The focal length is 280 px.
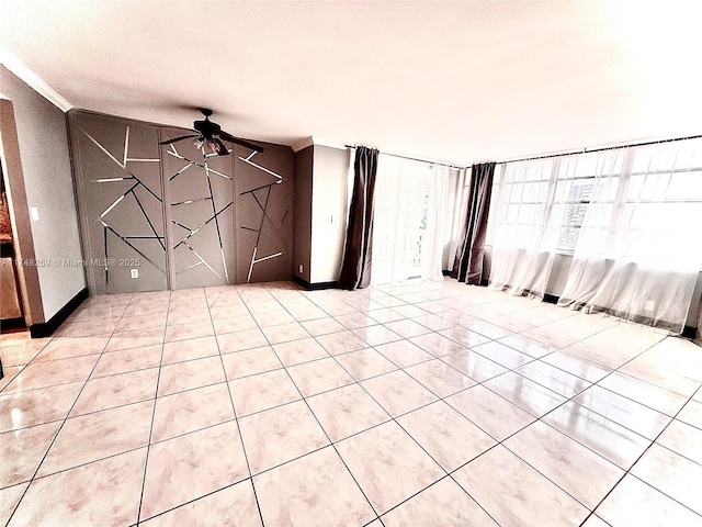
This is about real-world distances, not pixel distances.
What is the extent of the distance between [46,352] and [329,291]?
124 inches

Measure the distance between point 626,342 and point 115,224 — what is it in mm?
6502

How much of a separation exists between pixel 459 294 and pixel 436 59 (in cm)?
368

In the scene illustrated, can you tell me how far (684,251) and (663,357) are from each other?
4.74 feet

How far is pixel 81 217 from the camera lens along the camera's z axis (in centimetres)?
365

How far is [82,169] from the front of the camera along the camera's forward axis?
3.60m

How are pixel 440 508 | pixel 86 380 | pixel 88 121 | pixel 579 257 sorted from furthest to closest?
1. pixel 579 257
2. pixel 88 121
3. pixel 86 380
4. pixel 440 508

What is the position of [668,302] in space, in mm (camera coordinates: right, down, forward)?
(3926, 481, 3512)

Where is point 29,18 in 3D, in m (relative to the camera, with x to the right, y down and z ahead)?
(-1.98, -1.51, 1.75)

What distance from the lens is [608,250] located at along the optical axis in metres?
4.02

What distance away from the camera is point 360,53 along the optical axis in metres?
1.97

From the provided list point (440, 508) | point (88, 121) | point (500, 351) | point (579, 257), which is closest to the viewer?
point (440, 508)

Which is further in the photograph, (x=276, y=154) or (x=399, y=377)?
(x=276, y=154)

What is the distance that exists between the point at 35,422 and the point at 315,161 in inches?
152

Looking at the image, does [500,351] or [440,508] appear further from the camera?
[500,351]

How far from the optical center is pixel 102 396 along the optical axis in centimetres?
190

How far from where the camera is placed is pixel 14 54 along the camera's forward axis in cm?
217

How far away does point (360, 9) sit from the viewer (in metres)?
1.55

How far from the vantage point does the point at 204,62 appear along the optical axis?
2.17 metres

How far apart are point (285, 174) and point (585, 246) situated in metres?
4.83

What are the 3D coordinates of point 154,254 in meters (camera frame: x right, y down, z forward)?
(-2.83, -0.13, 4.09)

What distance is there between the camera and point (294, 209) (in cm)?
505

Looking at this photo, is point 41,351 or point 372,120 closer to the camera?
point 41,351
